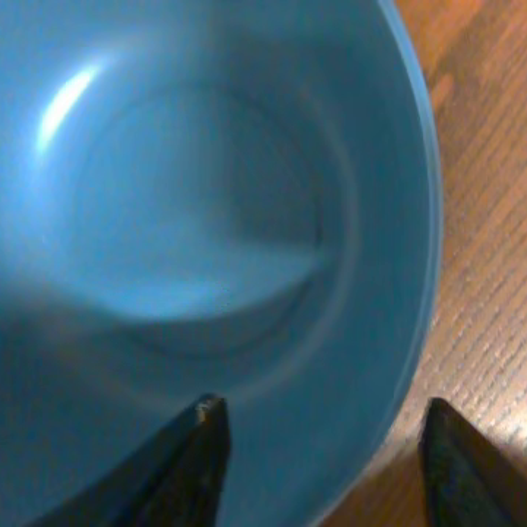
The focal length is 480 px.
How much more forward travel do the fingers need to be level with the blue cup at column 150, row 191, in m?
Around 0.086 m
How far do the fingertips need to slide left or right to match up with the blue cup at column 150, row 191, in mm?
Left by 59 mm
